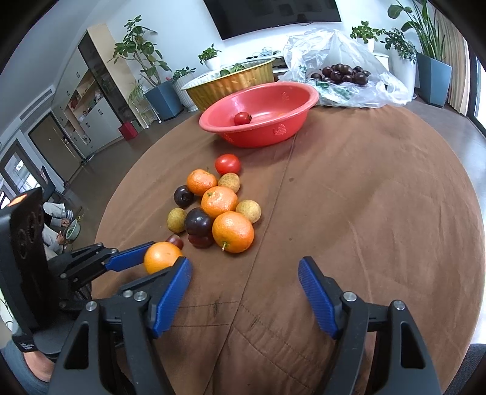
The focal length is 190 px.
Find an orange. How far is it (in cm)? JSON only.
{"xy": [233, 233], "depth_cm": 15.2}
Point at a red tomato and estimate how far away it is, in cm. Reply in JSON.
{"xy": [227, 163], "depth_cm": 22.6}
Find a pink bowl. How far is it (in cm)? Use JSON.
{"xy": [279, 107], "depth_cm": 31.4}
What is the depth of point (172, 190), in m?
0.271
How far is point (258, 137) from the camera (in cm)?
23.1
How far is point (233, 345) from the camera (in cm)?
11.8
